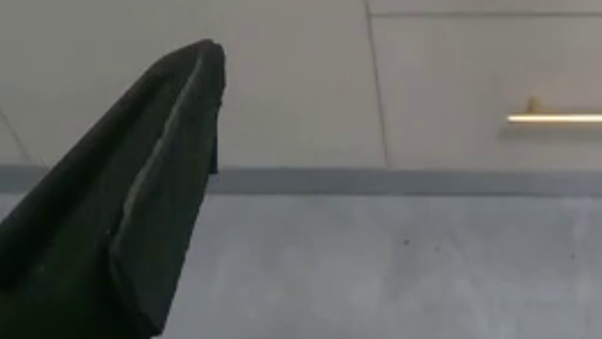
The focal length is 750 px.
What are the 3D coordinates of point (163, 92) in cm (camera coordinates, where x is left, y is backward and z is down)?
(2.0, -12.0, -1.2)

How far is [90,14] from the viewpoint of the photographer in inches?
29.49

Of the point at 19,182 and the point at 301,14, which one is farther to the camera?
the point at 19,182

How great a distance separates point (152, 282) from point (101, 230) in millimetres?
12

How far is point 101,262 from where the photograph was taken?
10.1 cm

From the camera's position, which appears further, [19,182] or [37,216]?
[19,182]

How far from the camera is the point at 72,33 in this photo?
77.4 centimetres

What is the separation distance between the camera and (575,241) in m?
0.802

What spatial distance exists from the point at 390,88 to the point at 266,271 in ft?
0.831

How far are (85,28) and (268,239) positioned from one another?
302 mm

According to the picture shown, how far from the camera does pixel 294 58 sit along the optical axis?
2.458 ft

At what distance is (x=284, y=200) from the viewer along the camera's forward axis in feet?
3.017

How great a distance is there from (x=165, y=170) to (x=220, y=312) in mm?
752

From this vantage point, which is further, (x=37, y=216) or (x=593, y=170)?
(x=593, y=170)

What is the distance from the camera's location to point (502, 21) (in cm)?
66.3

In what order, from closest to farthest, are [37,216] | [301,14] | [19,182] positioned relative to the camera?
[37,216]
[301,14]
[19,182]

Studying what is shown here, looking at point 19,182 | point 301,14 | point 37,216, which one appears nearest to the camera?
point 37,216

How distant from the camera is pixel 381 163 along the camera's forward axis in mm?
866

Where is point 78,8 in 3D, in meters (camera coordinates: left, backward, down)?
(0.203, -0.743, -0.153)

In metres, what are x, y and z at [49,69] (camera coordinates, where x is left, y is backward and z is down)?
(0.251, -0.826, -0.105)

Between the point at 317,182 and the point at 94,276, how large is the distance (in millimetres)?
826

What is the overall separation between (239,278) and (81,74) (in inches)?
10.71

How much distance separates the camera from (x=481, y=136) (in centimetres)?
79.9
